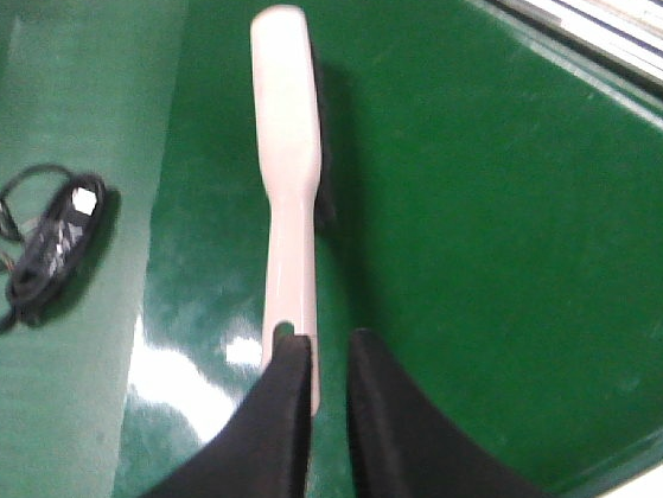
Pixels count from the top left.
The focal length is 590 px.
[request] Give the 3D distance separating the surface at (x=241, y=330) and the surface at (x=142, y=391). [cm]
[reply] 6.6
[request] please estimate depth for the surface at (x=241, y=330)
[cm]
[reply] 35.1
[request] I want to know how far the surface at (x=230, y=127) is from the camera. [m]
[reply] 0.418
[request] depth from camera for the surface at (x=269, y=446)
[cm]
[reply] 7.7
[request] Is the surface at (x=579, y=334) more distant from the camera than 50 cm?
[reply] no
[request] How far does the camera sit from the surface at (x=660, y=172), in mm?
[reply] 348
